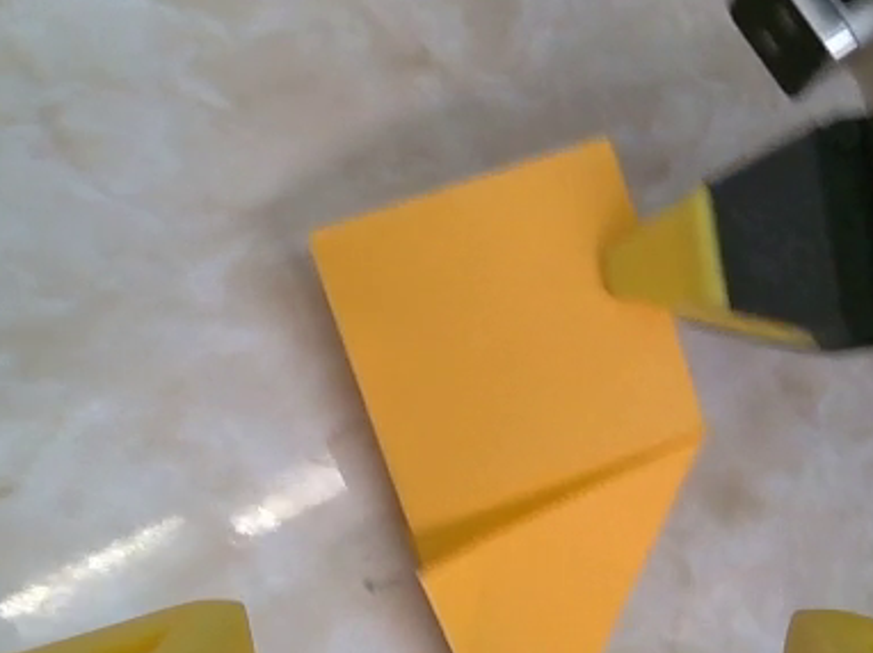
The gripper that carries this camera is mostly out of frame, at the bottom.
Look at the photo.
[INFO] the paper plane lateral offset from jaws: left 3 mm
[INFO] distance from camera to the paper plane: 252 mm
